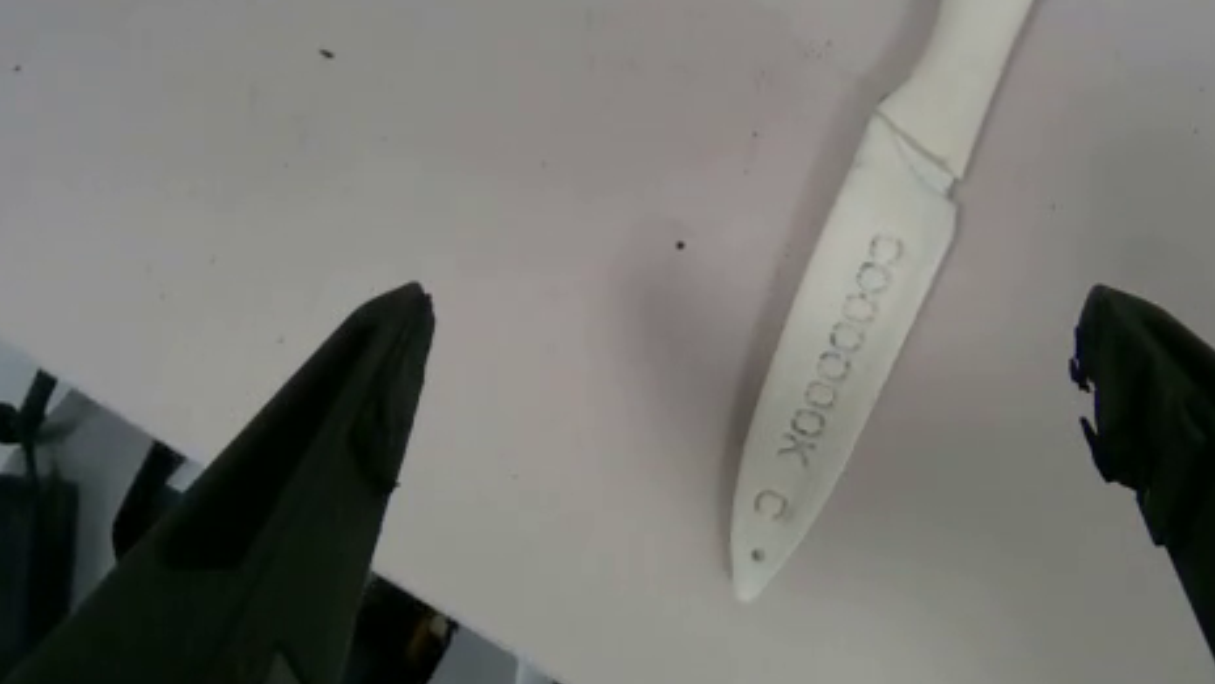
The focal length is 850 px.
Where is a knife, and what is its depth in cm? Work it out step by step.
Position in the image: (852, 360)
Edge pixels: (837, 199), (952, 247)
Apparent size = sqrt((952 - 837)^2 + (247 - 199)^2) = 125 px
Actual size ≈ 2.7 cm
Depth = focal length * actual size / apparent size = 850 * 2.7 / 125 = 18.4 cm
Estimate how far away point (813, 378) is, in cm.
18.5
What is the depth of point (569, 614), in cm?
19.3
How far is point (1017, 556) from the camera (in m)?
0.193
